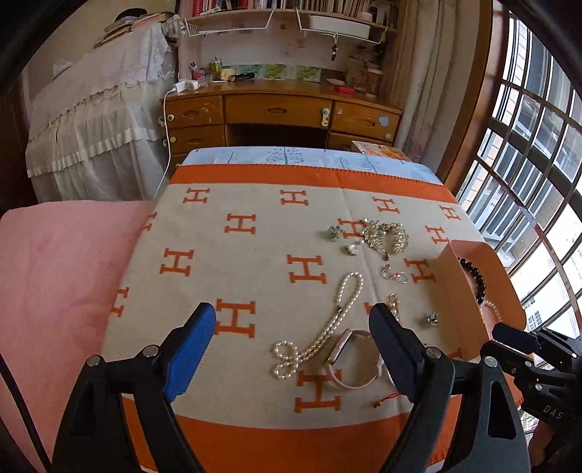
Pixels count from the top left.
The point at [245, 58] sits 102.9 centimeters from the camera.
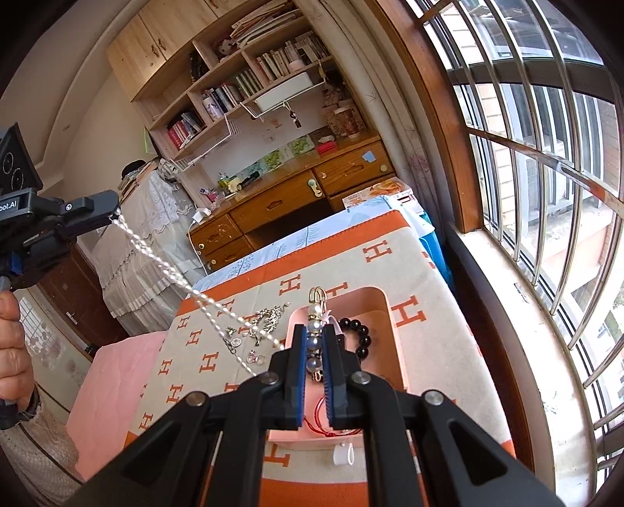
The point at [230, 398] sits 7.0 centimeters from the camera.
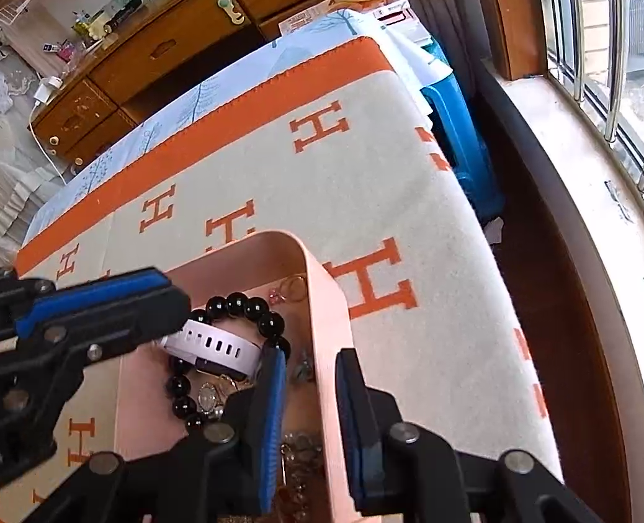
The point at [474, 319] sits 16.9 centimeters from the camera.
